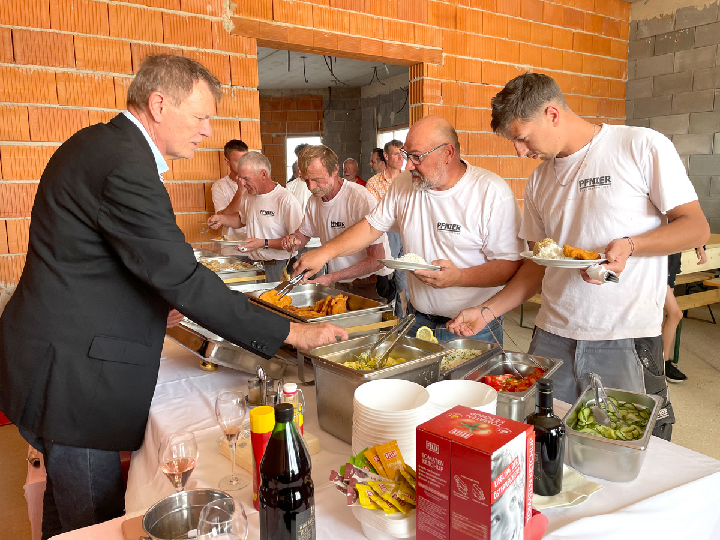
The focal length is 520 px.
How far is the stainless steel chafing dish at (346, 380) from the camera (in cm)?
126.0
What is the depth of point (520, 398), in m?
1.35
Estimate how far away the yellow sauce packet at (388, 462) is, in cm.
90.2
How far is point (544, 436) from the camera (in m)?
0.96
